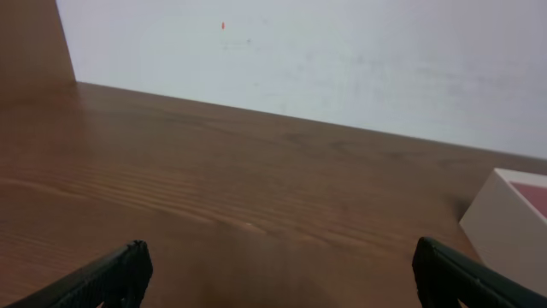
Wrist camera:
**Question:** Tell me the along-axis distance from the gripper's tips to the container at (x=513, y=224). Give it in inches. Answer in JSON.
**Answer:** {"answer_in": 5.8}

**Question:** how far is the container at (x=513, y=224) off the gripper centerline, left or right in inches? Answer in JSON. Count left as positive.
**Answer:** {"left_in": -9.4}

